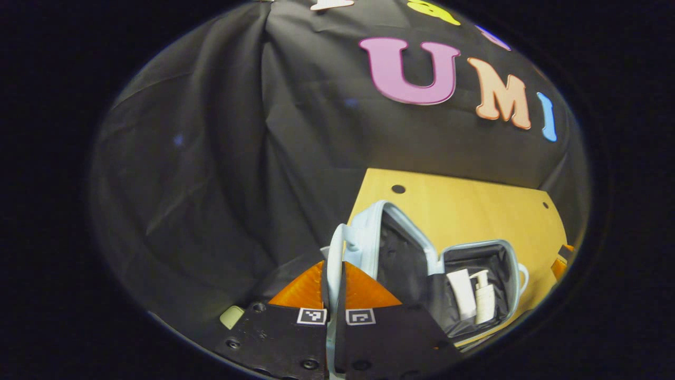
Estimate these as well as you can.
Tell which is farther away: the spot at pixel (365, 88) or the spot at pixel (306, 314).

The spot at pixel (365, 88)

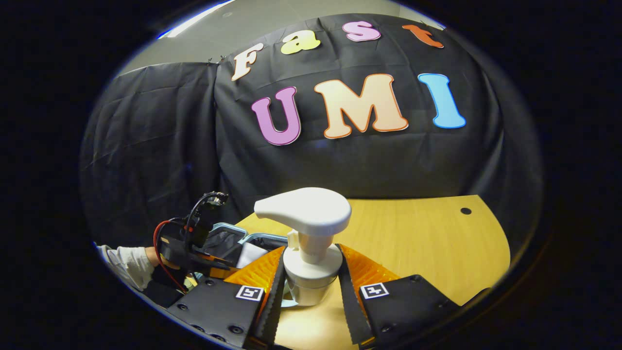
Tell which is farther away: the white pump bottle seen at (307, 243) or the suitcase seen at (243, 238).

The suitcase

